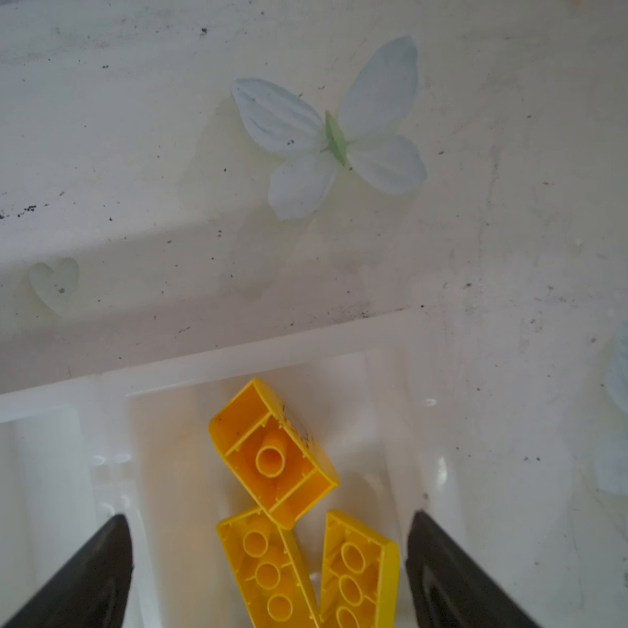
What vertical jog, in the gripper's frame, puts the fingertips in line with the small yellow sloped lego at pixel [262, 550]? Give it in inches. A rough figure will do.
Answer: Shift 3 in down.
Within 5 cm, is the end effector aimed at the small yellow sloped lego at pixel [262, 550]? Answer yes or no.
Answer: no
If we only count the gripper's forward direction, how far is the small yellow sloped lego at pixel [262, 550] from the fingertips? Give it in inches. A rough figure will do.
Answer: About 2 in, forward only.
